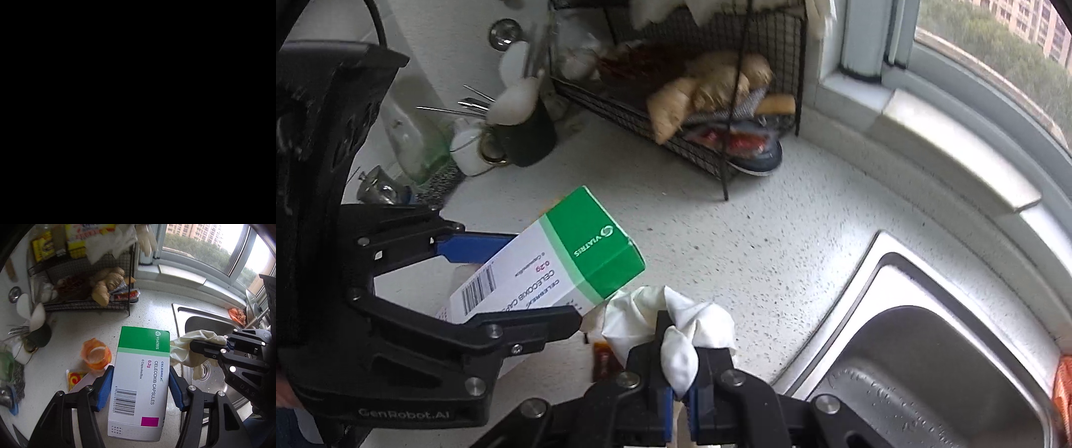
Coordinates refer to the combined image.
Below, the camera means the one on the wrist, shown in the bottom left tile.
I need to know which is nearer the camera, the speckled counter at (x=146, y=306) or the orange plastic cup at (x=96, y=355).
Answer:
the orange plastic cup
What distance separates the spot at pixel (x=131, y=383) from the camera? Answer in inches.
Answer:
about 3.7 in
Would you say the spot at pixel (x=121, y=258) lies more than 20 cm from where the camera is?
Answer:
yes
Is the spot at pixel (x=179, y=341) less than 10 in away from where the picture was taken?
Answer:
yes
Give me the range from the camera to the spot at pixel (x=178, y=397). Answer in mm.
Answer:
about 69 mm
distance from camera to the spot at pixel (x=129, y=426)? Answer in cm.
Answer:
about 7.3 cm
